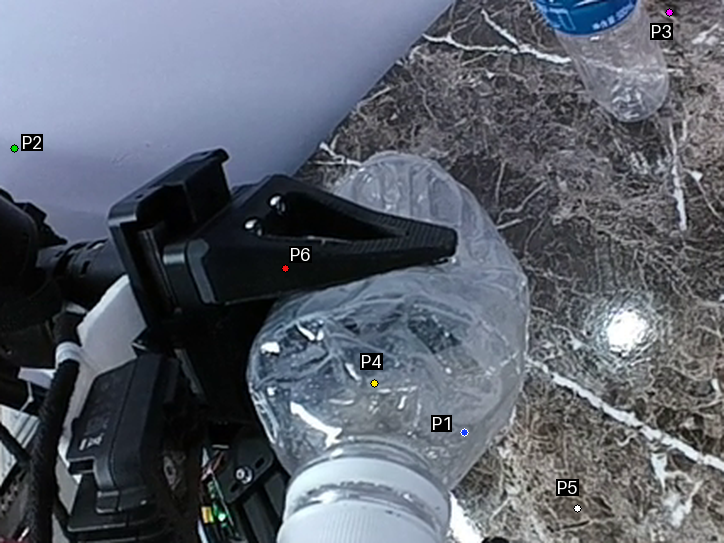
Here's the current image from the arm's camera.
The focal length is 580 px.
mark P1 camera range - 4.8 inches.
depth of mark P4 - 4.8 inches.
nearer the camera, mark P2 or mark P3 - Mark P3.
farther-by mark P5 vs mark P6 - 5.3 inches.
